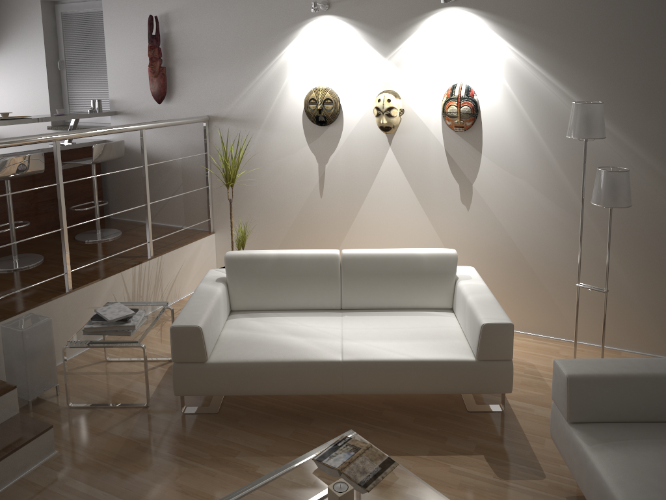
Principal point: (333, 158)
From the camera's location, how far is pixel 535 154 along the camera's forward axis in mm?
3842

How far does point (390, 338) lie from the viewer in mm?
3127

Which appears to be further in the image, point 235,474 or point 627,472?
point 235,474

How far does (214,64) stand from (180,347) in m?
2.65

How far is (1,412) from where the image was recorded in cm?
283

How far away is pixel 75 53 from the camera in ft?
19.0

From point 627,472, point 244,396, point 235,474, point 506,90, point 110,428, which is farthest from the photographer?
point 506,90

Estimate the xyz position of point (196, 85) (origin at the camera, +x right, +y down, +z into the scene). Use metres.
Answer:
(-1.20, -0.64, 5.00)

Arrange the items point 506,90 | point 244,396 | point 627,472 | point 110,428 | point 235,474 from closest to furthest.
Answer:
point 627,472 → point 235,474 → point 110,428 → point 244,396 → point 506,90

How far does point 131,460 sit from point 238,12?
3310 mm

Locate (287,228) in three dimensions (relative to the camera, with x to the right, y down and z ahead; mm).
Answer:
(-386, 589, 4797)

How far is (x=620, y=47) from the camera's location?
3536 mm

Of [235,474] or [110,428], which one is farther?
[110,428]

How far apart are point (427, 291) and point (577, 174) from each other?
50.1 inches

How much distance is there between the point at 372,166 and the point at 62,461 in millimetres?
2681

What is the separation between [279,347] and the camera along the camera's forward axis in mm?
3059

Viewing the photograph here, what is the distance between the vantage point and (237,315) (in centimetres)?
349

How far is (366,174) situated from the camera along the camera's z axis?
4405mm

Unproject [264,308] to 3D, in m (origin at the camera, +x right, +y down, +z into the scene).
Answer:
(-0.43, 0.93, 3.53)

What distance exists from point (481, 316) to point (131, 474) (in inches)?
73.7

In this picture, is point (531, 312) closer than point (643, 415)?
No

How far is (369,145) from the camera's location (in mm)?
4361

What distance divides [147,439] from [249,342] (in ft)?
2.26
